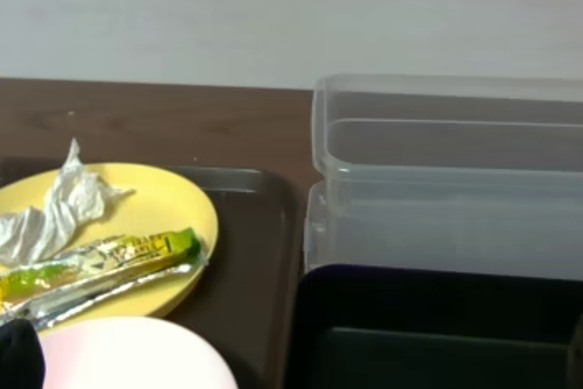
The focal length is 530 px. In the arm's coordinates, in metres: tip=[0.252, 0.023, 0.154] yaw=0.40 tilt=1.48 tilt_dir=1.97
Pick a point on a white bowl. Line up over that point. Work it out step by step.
White bowl: pixel (140, 386)
Spot straight below the gripper: below the picture
Offset right in the picture ≈ -0.075 m
Offset up in the picture ≈ 0.101 m
Picture right, in the arm's axes = (cos(yaw), sin(yaw)) = (cos(0.40), sin(0.40)) = (0.921, 0.389)
Picture up, in the arm's axes = (-sin(yaw), cos(yaw)) = (-0.389, 0.921)
Move = offset right × picture right + offset up × picture up = -0.075 × (0.921, 0.389) + 0.101 × (-0.389, 0.921) = (-0.108, 0.064) m
Goal = tip + move = (0.252, 0.023) + (-0.108, 0.064) = (0.144, 0.087) m
Length of the move = √((-0.108)² + 0.064²) = 0.126 m
Lined up to begin with (within 0.02 m)? 0.126 ≥ 0.02, so no
